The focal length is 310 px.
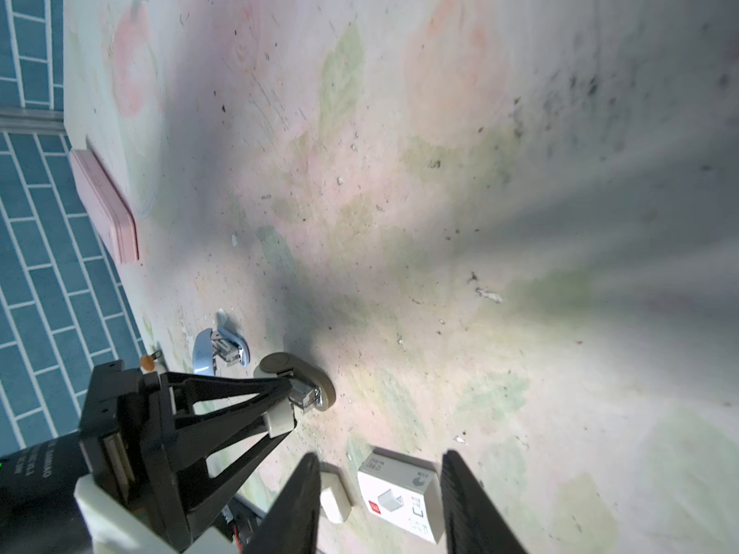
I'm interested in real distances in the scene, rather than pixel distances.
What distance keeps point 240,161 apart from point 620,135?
23.2cm

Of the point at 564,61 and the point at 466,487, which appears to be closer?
the point at 466,487

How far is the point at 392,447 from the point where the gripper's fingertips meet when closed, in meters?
0.120

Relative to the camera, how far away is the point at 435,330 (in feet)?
0.513

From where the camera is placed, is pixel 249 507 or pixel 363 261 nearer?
pixel 363 261

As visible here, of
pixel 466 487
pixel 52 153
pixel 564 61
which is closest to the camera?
pixel 466 487

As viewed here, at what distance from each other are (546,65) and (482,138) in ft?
0.090

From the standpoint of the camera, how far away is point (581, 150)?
10.2cm

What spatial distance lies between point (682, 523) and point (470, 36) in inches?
7.07

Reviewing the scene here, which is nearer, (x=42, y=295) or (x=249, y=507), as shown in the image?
(x=249, y=507)

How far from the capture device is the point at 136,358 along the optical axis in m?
0.712

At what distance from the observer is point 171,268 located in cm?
42.5

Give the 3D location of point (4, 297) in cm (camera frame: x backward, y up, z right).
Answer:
(-60.1, -3.6, -68.6)

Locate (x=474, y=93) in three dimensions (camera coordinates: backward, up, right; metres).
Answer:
(-0.120, 0.065, 0.040)

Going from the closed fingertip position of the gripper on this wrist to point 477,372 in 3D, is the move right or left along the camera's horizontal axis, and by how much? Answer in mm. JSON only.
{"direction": "right", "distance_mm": 50}

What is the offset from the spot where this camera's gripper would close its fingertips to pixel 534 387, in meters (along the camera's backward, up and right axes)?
(-0.037, 0.010, 0.069)

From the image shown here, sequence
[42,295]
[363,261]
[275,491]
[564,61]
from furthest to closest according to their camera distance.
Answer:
[42,295]
[275,491]
[363,261]
[564,61]

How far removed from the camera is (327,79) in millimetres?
168

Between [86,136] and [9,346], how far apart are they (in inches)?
15.44

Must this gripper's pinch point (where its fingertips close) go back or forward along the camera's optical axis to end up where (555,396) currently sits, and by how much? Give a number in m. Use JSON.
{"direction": "forward", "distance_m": 0.032}

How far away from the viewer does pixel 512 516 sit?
150mm

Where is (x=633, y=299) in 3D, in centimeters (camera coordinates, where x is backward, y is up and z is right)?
(-10.1, -0.7, 8.7)

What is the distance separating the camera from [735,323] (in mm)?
86

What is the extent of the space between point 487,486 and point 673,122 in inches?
6.31

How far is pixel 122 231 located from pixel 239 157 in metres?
0.358

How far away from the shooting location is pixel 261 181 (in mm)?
230

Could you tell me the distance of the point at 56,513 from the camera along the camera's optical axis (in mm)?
124
